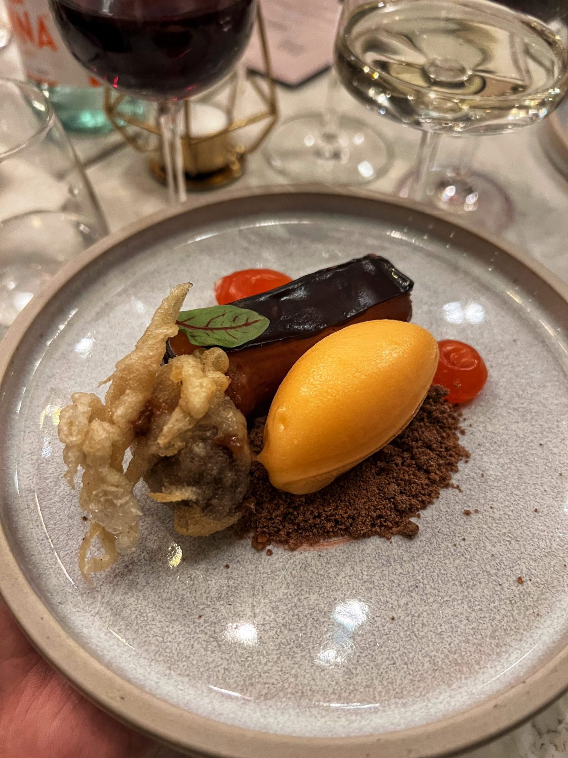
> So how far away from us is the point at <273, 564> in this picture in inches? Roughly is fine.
From the viewpoint of this photo, the point at <273, 564> is 11in away.
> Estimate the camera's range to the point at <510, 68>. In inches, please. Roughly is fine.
The camera's distance to the point at <510, 68> comes out to 15in.
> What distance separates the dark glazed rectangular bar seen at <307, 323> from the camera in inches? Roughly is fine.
The depth of the dark glazed rectangular bar seen at <307, 323> is 12in.
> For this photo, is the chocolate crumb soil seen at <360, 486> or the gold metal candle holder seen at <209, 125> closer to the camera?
Looking at the chocolate crumb soil seen at <360, 486> and the gold metal candle holder seen at <209, 125>, what sits nearer the lens is the chocolate crumb soil.
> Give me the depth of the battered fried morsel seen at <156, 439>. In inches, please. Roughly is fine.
The picture puts the battered fried morsel seen at <156, 439> at a depth of 10in.
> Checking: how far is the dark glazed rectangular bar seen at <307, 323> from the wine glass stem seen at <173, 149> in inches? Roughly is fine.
The estimated distance from the wine glass stem seen at <173, 149> to the dark glazed rectangular bar seen at <307, 323> is 6in.
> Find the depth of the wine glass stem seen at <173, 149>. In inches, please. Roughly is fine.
The wine glass stem seen at <173, 149> lies at roughly 15in from the camera.
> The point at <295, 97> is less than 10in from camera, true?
nope
